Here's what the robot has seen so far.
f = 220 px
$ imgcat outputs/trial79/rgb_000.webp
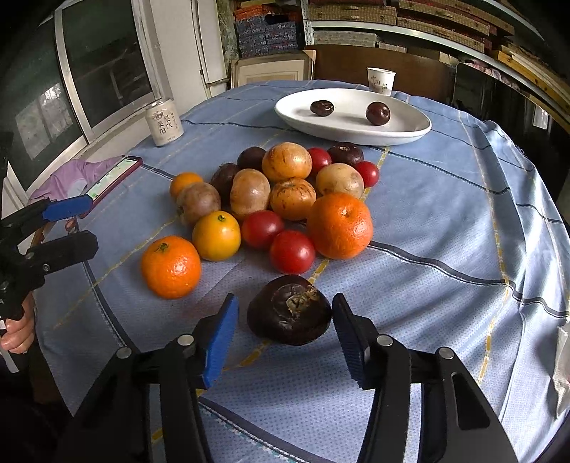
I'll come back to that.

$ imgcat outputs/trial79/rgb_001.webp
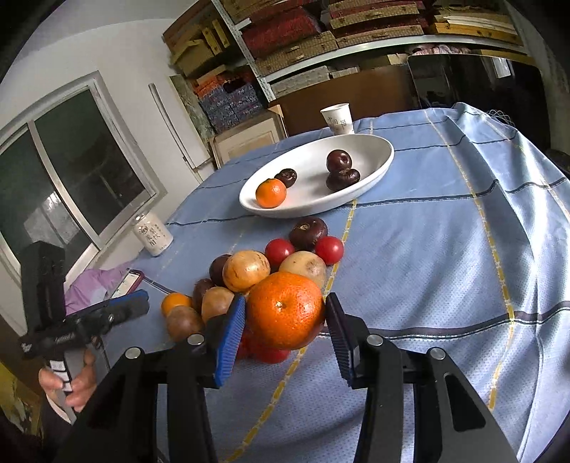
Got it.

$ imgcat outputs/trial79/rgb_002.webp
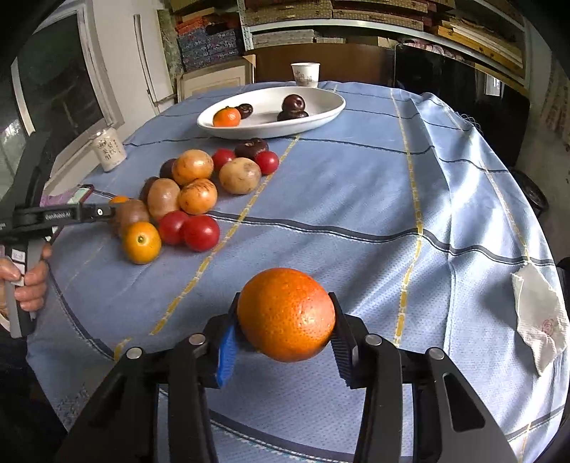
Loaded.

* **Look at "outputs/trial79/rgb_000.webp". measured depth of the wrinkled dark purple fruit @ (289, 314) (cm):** 11.1
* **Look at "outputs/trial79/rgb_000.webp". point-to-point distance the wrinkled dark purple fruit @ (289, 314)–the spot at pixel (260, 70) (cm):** 163.5
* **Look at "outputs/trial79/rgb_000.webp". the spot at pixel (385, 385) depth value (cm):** 5.4
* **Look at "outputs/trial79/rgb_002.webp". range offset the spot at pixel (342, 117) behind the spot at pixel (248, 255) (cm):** 16.6
